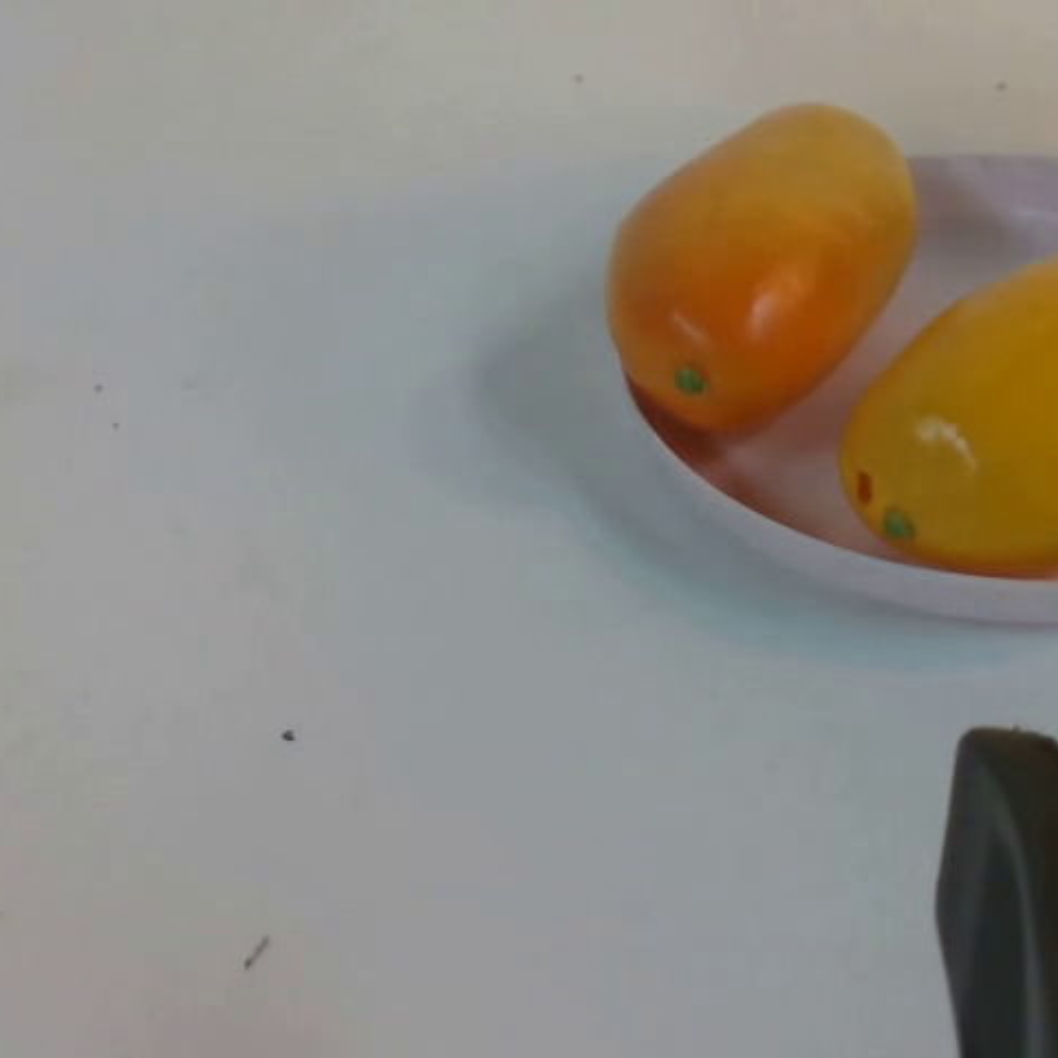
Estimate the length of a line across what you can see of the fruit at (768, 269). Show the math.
Physical size: about 6.1 cm
Endpoints: (673, 174), (848, 349)
Apparent size = sqrt((848 - 673)^2 + (349 - 174)^2) = 247 px
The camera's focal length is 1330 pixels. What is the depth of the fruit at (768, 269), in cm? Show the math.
Distance = focal length * physical size / apparent size = 1330 * 6.1 / 247 = 32.8 cm
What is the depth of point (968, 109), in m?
0.468
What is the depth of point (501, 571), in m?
0.315
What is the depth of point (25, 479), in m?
0.363
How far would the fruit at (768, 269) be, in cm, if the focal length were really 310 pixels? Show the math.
Distance = focal length * physical size / apparent size = 310 * 6.1 / 247 = 7.7 cm
